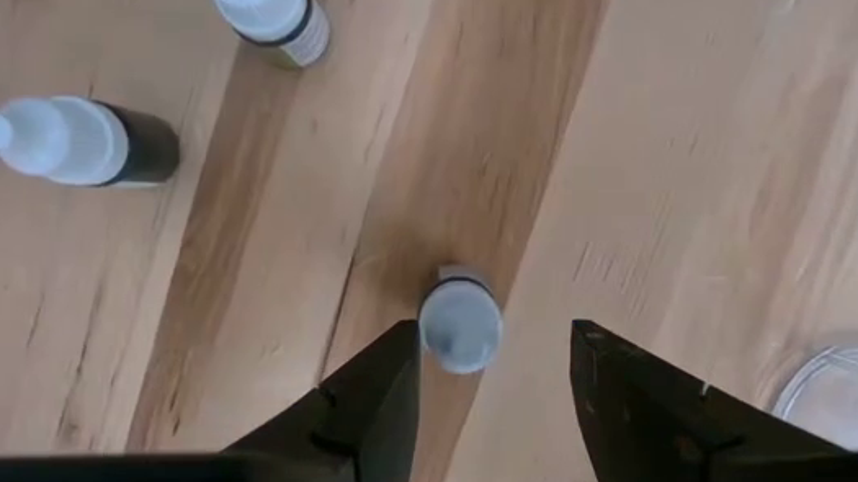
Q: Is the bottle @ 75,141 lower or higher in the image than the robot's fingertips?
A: Higher
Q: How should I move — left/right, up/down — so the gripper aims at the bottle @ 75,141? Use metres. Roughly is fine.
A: left: 0.08; up: 0.04
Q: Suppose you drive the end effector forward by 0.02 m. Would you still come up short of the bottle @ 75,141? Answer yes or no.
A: No
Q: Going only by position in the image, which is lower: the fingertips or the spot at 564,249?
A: The fingertips
